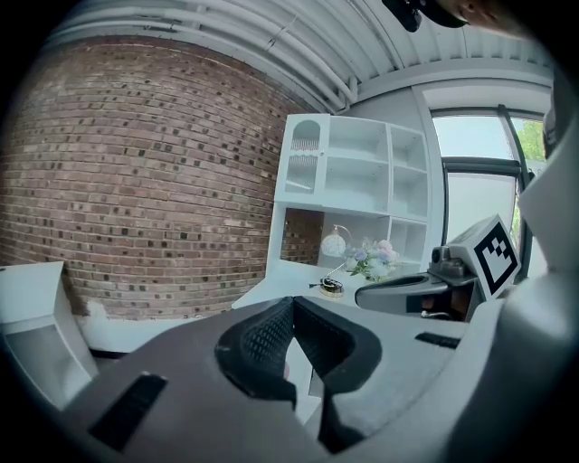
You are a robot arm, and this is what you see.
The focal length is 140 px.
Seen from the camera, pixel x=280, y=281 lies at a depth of 86.4 centimetres.
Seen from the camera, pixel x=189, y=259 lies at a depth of 77.3 centimetres.
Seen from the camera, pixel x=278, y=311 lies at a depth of 8.2 centimetres.
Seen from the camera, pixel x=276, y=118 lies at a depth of 103.8 centimetres.
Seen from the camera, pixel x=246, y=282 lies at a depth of 105.7 centimetres.
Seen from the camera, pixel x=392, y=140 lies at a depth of 79.6 centimetres.
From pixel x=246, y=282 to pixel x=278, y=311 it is 110.4 centimetres.
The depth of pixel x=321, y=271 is 102.0 centimetres.
